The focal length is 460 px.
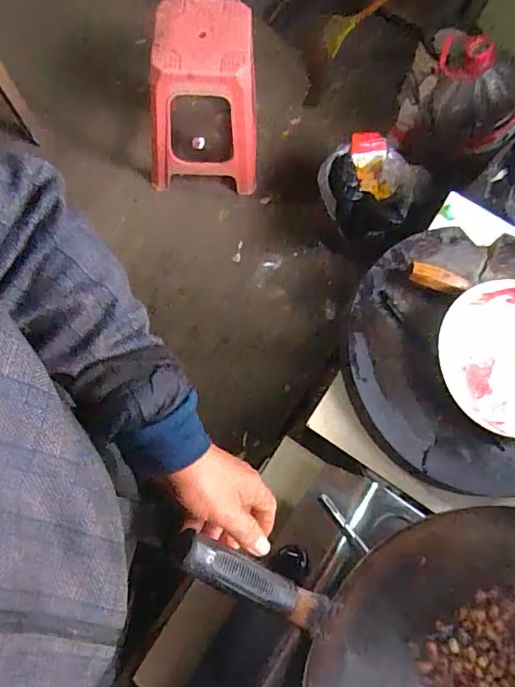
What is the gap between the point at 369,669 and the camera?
0.44 metres

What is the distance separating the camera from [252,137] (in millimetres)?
1427

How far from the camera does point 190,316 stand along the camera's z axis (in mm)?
1623

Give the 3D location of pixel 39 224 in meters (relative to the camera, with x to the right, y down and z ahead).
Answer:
(-0.162, -0.088, 0.333)

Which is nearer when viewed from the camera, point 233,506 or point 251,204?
point 233,506

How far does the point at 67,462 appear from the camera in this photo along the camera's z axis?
299 millimetres

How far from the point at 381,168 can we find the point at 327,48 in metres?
0.73

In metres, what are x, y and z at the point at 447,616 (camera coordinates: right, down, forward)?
(0.203, 0.295, 0.513)

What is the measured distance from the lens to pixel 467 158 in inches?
58.61

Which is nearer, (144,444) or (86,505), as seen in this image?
(86,505)

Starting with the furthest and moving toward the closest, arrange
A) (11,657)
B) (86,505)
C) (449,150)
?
(449,150), (86,505), (11,657)

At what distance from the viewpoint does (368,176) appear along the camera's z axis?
1386 mm

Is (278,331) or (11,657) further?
(278,331)

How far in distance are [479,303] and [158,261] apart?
123.9 centimetres

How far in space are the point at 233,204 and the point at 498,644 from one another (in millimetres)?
1406

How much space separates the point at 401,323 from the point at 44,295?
45.2 centimetres

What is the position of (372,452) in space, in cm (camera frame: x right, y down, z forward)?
(15.1, 14.5, 62.8)

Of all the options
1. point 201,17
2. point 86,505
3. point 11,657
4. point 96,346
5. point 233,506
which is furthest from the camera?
point 201,17

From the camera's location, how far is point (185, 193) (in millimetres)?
1621

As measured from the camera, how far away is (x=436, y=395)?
23.90 inches

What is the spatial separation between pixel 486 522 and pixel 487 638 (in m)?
0.15

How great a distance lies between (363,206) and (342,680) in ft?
3.83

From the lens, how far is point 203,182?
1598mm
